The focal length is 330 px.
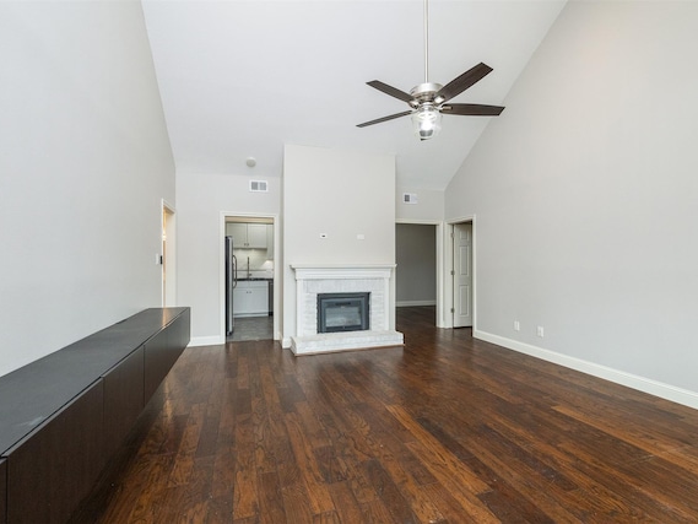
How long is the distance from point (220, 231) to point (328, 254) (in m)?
1.85

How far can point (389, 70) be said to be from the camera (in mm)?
4194

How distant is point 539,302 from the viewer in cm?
452

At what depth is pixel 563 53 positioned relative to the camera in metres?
4.09

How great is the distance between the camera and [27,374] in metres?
1.44

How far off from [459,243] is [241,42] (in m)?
5.04

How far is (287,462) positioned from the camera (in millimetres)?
2149

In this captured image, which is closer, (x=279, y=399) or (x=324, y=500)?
(x=324, y=500)

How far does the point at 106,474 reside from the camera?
2.02 metres

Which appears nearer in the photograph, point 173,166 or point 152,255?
point 152,255

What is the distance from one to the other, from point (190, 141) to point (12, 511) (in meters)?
4.86

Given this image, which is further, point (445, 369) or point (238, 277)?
point (238, 277)

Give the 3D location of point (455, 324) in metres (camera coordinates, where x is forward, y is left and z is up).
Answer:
(6.65, -2.17, -1.27)

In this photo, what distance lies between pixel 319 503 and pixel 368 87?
447 cm

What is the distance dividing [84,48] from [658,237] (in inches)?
197

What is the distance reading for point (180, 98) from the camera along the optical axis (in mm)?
4177

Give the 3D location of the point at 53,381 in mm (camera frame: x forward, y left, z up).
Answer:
(1374, 1266, -509)

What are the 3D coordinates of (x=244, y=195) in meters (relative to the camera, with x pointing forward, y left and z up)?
(5.55, 1.79, 1.14)

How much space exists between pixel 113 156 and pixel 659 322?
204 inches

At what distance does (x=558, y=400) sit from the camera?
123 inches

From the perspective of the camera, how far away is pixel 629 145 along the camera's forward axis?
344cm

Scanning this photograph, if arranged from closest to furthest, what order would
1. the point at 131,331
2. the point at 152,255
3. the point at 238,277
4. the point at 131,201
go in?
the point at 131,331 → the point at 131,201 → the point at 152,255 → the point at 238,277

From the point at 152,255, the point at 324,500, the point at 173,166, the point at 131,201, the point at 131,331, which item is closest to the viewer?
the point at 324,500
